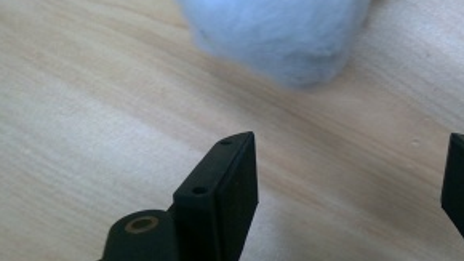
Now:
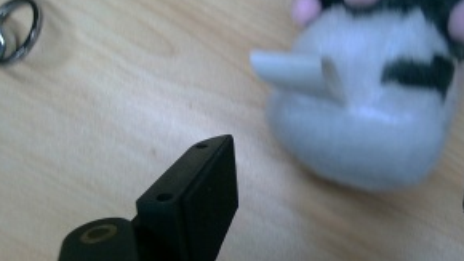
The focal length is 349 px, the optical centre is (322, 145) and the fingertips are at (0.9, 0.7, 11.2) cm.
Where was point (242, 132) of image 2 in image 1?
[174, 56]
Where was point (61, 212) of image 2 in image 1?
out of view
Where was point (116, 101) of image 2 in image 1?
[35, 24]
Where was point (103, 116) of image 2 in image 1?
[21, 40]
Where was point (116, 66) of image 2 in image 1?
out of view
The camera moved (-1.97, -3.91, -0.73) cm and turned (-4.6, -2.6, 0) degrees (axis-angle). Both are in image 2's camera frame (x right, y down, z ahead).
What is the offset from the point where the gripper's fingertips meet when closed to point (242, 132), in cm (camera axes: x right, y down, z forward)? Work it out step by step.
Match in image 1: (174, 56)
Lens distortion: small
Without the rotation = (174, 56) rotated by (4.6, 2.6, 0) degrees = (189, 27)
Disparity in y = 27 - 132 = -105 px
Pixels from centre = 27 - 145 = -118 px
Depth = (focal length * move down - pixels from centre * move ahead) / disparity = (349 * (-3.91) - (-118) * (-0.73)) / (-105) = (-1364.59 - 86.14) / (-105) = -1450.73 / (-105) = 13.8 cm
Right of the camera = (x - centre x) * depth / focal length = (242 - 322) * 13.8 / 349 = -3.2 cm
Down from the camera = (y - centre y) * depth / focal length = (132 - 145) * 13.8 / 349 = -0.5 cm
From the fingertips = (right, down, depth) - fingertips = (-3.2, -0.5, 13.8) - (0.9, 0.7, 11.2) = (-4.1, -1.2, 2.6) cm
Between the fingers? no
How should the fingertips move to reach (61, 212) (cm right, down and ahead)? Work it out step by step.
Match in image 1: out of view, so can't triangulate
Depth by eye ≈ 14.8 cm
Right of the camera = (x - centre x) * depth / focal length = (61 - 322) * 14.8 / 349 = -11.1 cm
Down from the camera = (y - centre y) * depth / focal length = (212 - 145) * 14.8 / 349 = 2.8 cm
From the fingertips = (right, down, depth) - fingertips = (-11.1, 2.8, 14.8) - (0.9, 0.7, 11.2) = (-12.0, 2.1, 3.6) cm
Between the fingers? no
